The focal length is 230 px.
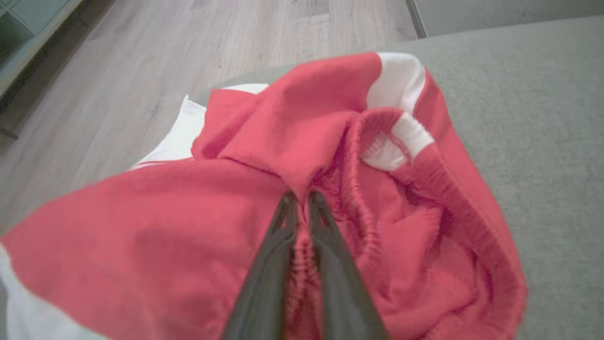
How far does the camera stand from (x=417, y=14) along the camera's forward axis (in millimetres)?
599

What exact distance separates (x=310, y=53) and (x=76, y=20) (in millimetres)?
1973

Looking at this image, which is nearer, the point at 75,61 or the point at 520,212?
the point at 520,212

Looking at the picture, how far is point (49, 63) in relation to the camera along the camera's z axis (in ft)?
4.394

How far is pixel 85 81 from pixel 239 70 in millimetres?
909

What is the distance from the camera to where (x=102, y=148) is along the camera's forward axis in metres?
0.857

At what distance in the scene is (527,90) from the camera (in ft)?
0.514

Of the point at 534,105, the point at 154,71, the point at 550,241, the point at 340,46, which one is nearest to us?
the point at 550,241

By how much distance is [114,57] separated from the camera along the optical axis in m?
1.161

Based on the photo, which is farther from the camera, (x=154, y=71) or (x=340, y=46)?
(x=154, y=71)

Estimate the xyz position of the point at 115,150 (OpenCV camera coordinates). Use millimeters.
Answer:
(-693, -111, 831)

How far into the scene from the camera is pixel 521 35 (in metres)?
0.192

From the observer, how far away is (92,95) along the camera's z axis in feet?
3.423

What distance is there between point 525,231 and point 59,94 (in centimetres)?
178.9

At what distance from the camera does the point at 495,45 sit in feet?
0.627

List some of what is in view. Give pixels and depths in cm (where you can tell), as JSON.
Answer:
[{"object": "pale wooden floor", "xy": [188, 47], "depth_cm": 102.0}, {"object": "crumpled red garment", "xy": [165, 227]}]

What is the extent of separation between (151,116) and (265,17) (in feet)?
2.087

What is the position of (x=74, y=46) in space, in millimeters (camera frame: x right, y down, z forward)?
(-1441, -852, 1363)
